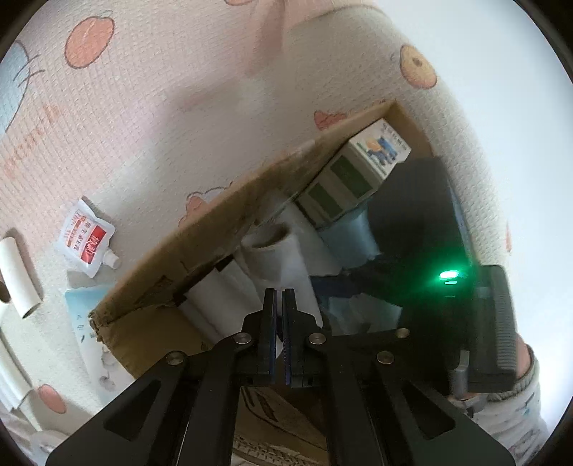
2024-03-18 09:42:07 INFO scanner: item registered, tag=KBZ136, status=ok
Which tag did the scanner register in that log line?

The scanner registered the tag KBZ136.

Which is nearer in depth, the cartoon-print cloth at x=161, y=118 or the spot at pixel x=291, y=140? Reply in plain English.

In this photo, of the cartoon-print cloth at x=161, y=118 and the spot at pixel x=291, y=140, the one closer to the camera is the cartoon-print cloth at x=161, y=118.

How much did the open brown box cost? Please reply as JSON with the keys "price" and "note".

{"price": null, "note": "The price can't be told from the photo."}

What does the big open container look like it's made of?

It looks like it's made of brown cardboard.

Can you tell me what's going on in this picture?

A black robotic gripper is reaching over an open brown box with several pale items inside, resting on a light patterned cloth.

